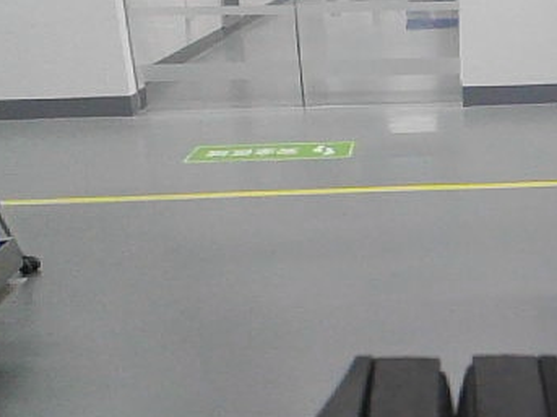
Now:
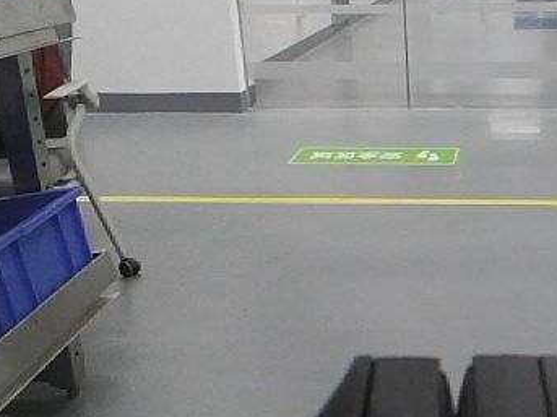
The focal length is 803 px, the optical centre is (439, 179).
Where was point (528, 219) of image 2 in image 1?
[421, 203]
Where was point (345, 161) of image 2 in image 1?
[241, 158]
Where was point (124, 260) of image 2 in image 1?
[23, 257]
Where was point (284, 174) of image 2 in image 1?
[182, 172]
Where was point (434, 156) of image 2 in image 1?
[330, 150]
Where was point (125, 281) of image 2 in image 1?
[26, 278]
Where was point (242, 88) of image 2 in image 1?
[132, 91]
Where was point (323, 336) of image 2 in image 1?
[229, 315]
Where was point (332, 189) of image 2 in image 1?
[230, 184]
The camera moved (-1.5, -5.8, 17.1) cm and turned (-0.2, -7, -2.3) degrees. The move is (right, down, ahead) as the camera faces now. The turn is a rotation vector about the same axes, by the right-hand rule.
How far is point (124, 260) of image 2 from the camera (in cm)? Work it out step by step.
Same point in image 1: (23, 257)
Lens distortion: small
Corrected for the turn = (23, 257) rotated by (0.2, 7, 2.3) degrees = (138, 236)
Parallax in y = 236 - 260 = -24 px
Pixels from centre = 236 - 179 = 57 px
Depth = (focal length * move down - pixels from centre * move ahead) / parallax = (803 * (-5.8) - 57 * 17.1) / (-24) = (-4657.4 - 974.7) / (-24) = -5632.1 / (-24) = 234.7 cm
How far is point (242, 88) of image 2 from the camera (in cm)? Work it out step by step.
Same point in image 1: (132, 91)
Lens distortion: small
Corrected for the turn = (132, 91) rotated by (0.2, 7, 2.3) degrees = (243, 82)
Parallax in y = 82 - 88 = -6 px, too small to triangulate
Depth: about 429.4 cm
